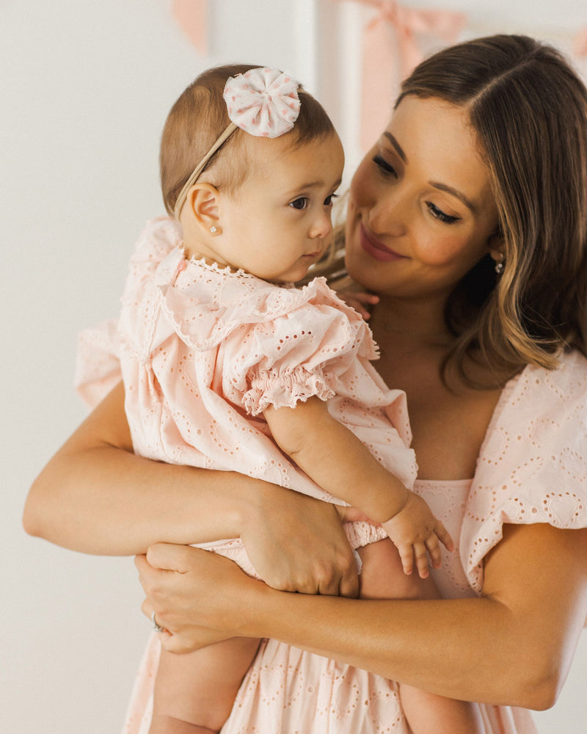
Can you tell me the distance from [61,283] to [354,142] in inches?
52.7

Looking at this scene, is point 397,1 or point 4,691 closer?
point 4,691

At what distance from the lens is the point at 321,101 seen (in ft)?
9.51

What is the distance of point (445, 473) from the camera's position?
1465mm

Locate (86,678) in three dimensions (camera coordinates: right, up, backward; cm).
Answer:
(-66, -100, -245)

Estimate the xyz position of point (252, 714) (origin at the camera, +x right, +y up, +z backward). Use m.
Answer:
(-0.07, -0.61, -1.35)

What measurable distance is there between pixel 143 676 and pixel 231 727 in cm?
33

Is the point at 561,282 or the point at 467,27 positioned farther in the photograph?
the point at 467,27

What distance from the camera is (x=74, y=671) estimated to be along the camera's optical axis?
243 centimetres

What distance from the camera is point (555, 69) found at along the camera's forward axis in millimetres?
1562

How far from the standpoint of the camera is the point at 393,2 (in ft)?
9.54

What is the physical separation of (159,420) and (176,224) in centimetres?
39

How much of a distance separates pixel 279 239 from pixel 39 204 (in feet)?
4.55

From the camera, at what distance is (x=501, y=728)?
4.97 ft

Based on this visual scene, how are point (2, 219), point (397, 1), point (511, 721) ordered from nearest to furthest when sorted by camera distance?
point (511, 721) → point (2, 219) → point (397, 1)

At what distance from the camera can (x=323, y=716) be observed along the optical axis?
4.28 ft

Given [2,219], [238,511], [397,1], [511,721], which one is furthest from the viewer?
[397,1]

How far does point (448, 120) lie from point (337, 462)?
727 mm

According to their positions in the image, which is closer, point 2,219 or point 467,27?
point 2,219

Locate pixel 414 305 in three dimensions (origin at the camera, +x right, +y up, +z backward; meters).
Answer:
(0.28, 0.14, -1.75)

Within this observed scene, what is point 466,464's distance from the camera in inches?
58.7

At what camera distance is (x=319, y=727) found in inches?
51.4

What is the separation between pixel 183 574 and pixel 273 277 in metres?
0.51
